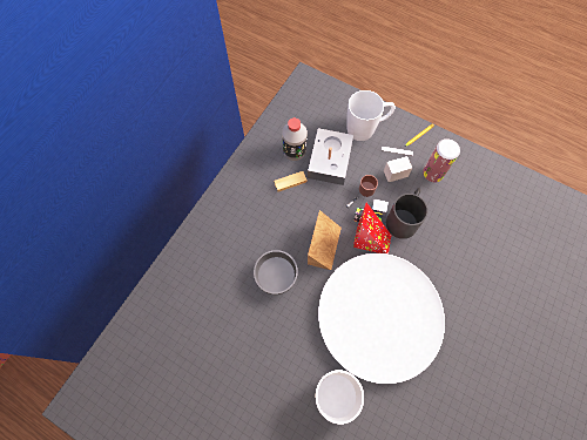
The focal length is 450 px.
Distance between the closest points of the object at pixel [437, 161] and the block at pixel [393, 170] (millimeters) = 39 mm
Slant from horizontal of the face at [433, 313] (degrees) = 24°
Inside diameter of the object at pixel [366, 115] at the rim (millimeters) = 84 mm
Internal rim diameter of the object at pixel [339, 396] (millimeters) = 85 mm
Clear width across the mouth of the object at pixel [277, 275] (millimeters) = 91 mm
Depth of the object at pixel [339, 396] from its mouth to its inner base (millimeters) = 78 mm
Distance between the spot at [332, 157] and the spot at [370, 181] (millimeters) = 111 mm
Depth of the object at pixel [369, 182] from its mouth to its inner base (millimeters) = 37 mm
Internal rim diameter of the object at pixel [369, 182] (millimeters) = 39 mm
